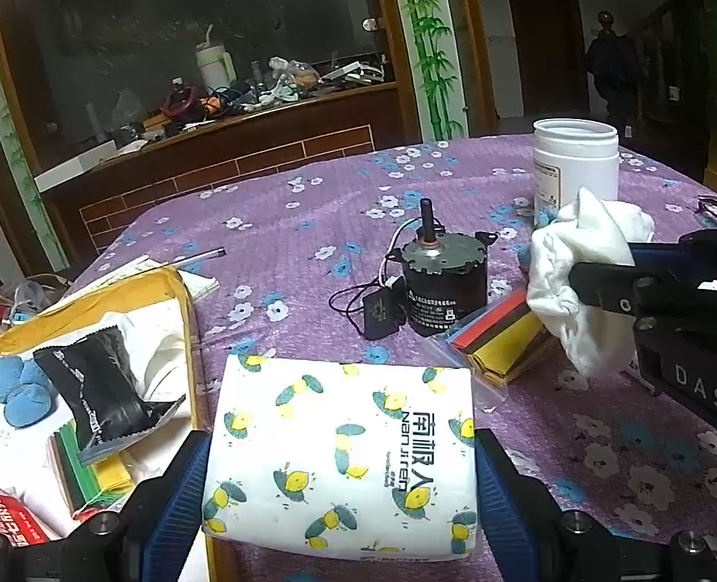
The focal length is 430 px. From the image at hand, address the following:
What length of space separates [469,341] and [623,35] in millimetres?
3714

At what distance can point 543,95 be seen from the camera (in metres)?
4.41

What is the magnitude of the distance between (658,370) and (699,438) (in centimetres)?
13.9

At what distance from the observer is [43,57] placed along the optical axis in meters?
1.10

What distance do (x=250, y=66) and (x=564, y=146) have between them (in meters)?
1.22

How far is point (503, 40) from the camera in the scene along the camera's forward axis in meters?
4.16

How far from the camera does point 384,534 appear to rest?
9.2 centimetres

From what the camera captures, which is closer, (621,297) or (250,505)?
(250,505)

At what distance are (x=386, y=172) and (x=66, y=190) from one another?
1190 millimetres

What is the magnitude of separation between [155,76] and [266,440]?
1.53 metres

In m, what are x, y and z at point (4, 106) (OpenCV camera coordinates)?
(-1.332, -0.748, 1.111)

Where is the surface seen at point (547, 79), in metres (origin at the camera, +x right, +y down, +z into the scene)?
(2.250, -2.552, 4.317)

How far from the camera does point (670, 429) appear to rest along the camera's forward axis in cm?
18.0

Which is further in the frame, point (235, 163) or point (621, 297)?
point (235, 163)

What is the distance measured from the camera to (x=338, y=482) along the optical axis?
9.7 cm

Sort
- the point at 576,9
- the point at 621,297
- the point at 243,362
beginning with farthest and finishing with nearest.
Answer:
the point at 576,9
the point at 621,297
the point at 243,362

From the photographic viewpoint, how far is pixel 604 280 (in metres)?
0.14

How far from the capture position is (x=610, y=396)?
21.2cm

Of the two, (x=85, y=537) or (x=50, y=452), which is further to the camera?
(x=50, y=452)

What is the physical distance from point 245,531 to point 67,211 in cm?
154.4

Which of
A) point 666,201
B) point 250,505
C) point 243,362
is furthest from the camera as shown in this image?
point 666,201

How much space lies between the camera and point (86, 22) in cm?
107.1

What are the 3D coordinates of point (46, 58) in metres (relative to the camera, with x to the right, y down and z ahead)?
(-1.130, -0.900, 1.100)
